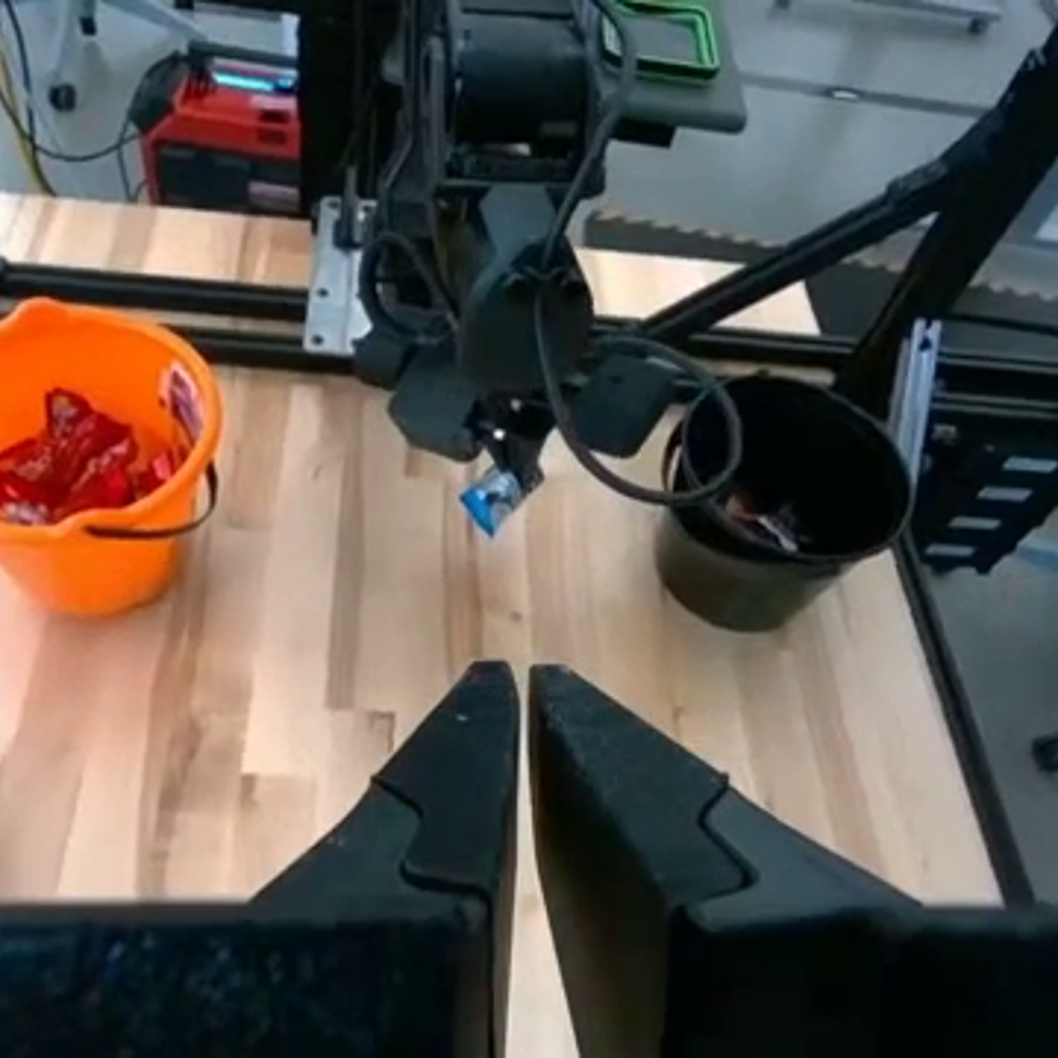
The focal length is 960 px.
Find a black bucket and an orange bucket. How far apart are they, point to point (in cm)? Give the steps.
Black bucket: at (824, 474), depth ≈ 64.5 cm
Orange bucket: at (92, 562), depth ≈ 51.7 cm
Gap across the image ≈ 45.4 cm
Depth gap = 64.5 − 51.7 = 12.8 cm
Straight-line distance = √(gap across the image² + depth gap²) = √(45.4² + 12.8²) = 47.2 cm
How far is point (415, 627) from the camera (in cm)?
61.5
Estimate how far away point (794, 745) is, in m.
0.597
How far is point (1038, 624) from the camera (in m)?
1.696
